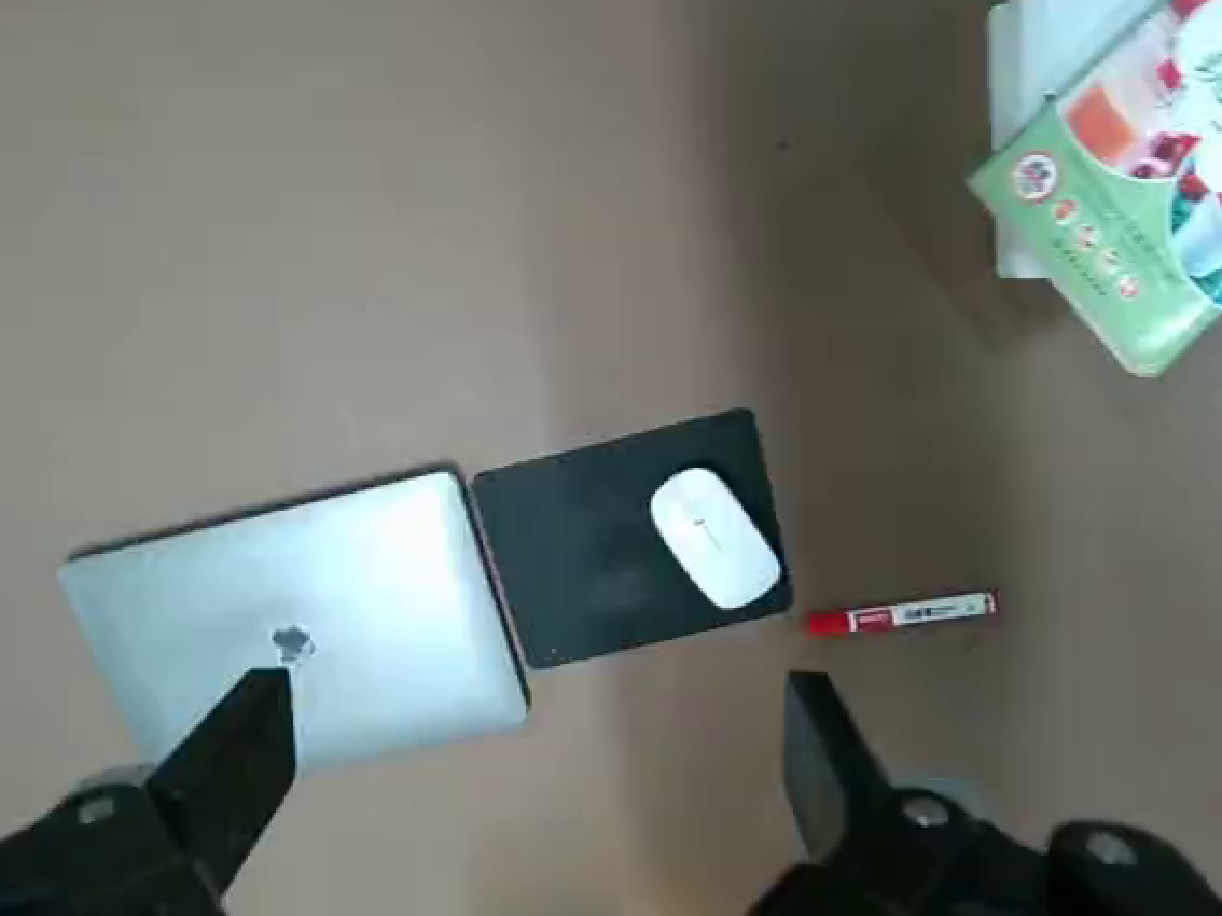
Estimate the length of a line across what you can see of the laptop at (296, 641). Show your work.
True size ≈ 30.6 cm
Edge pixels: (110, 686), (493, 595)
Apparent size = √((493 − 110)² + (686 − 595)²) = 394 px
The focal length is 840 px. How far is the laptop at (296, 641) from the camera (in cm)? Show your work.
Distance = focal length × true size ÷ apparent size = 840 × 30.6 ÷ 394 = 65.2 cm
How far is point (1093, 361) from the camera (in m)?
0.586
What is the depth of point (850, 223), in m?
0.562
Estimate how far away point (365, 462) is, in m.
0.600
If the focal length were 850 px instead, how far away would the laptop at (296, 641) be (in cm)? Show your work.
Distance = focal length × true size ÷ apparent size = 850 × 30.6 ÷ 394 = 66.0 cm
